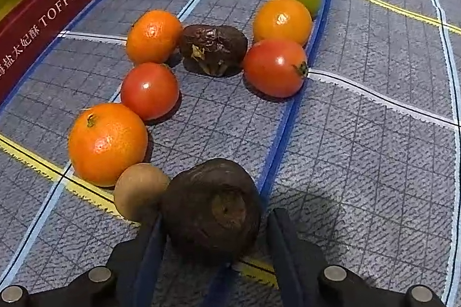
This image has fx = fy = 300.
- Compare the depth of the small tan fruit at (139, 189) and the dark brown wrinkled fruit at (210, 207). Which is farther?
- the small tan fruit
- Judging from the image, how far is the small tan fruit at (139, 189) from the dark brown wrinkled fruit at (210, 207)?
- ~4 cm
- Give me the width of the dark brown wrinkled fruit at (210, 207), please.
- ~4 cm
